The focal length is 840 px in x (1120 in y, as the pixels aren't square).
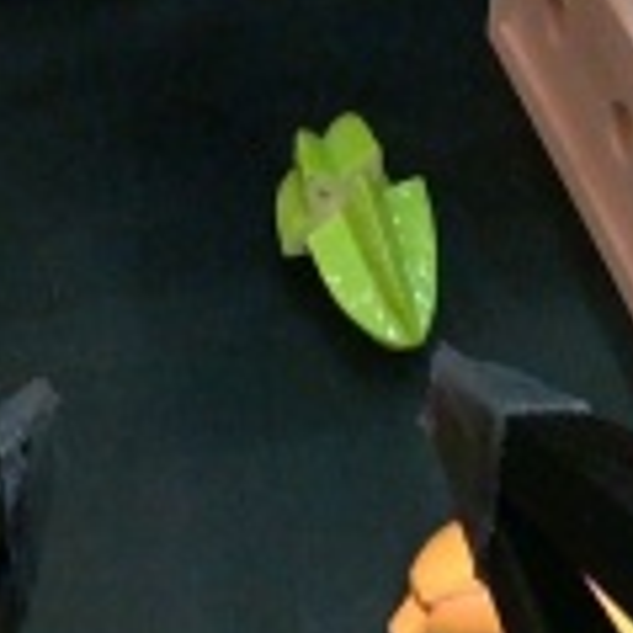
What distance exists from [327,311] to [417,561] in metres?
0.092

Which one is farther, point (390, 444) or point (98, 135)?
point (98, 135)

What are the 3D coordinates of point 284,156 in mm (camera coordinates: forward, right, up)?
(374, -15, 53)

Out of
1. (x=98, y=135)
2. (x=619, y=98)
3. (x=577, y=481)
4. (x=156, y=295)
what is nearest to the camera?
(x=577, y=481)

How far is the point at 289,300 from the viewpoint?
33.5 cm

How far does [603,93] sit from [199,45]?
20.1cm

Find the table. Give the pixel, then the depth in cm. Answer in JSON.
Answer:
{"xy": [2, 321], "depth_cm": 33.9}

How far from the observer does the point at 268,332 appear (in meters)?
0.327

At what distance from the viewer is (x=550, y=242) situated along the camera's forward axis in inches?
13.34

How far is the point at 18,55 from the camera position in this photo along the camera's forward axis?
429 mm

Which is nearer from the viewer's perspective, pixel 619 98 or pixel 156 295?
pixel 619 98

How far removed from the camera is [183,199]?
366 millimetres

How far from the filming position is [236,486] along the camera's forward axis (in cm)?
29.5

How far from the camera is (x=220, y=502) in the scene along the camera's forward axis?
0.959ft

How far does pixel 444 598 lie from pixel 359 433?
60mm

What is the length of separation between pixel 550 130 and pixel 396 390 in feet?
0.344

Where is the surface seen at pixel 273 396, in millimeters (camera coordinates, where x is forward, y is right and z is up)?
(312, -17, -22)

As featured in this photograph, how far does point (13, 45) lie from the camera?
17.09 inches
